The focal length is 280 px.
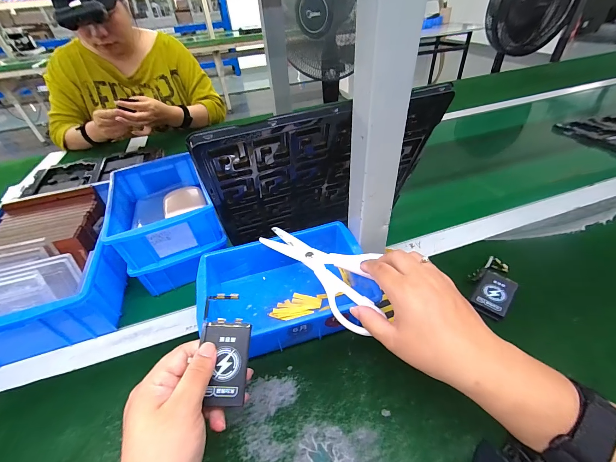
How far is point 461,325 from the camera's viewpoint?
0.703 feet

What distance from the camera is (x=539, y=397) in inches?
7.30

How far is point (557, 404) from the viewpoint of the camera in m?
0.183

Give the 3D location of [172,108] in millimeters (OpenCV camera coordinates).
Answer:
(-386, -348, 791)

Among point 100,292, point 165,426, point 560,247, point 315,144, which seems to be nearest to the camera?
point 165,426

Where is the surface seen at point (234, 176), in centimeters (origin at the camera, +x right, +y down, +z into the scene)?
(-8.5, -6.3, 32.0)

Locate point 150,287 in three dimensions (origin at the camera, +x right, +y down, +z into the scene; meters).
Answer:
(-0.223, 0.080, 0.395)

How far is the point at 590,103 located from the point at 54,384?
2.177 metres

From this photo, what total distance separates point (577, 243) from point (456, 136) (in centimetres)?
107.3

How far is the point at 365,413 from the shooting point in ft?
0.904

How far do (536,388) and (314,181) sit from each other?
0.975 feet

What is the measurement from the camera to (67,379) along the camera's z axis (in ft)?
1.058

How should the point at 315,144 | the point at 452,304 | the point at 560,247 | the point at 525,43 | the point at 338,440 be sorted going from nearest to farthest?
the point at 452,304
the point at 338,440
the point at 315,144
the point at 560,247
the point at 525,43

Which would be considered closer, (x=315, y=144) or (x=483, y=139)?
(x=315, y=144)

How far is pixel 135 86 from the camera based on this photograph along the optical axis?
891 millimetres

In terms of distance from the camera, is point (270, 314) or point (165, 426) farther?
point (270, 314)

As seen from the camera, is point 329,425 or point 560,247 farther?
point 560,247

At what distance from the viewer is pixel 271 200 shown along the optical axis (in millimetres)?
384

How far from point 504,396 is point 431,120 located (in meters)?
0.295

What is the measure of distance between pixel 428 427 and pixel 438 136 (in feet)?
4.497

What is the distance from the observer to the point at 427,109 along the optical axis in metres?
0.332

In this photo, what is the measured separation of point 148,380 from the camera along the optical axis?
8.25 inches

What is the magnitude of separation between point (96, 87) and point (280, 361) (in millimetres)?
1023
